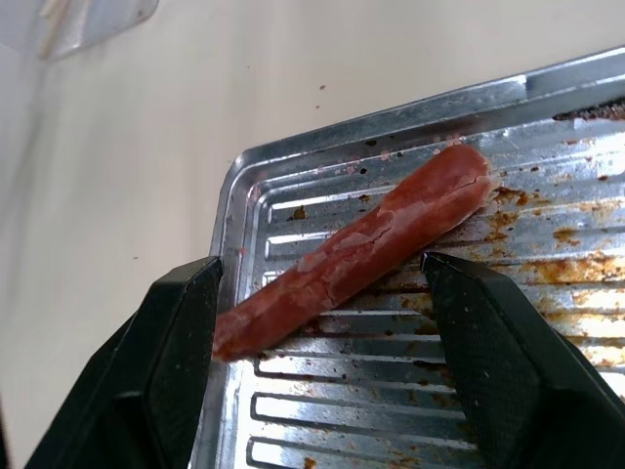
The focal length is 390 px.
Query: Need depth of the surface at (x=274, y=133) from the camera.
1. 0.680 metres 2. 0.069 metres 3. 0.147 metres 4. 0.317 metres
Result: 3
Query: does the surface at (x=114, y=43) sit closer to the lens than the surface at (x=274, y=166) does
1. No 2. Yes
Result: 1
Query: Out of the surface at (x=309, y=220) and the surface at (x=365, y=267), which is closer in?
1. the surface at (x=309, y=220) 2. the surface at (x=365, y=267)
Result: 2
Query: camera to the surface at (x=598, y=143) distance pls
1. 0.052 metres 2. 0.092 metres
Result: 2
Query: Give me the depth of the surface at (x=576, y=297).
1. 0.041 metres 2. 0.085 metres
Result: 2
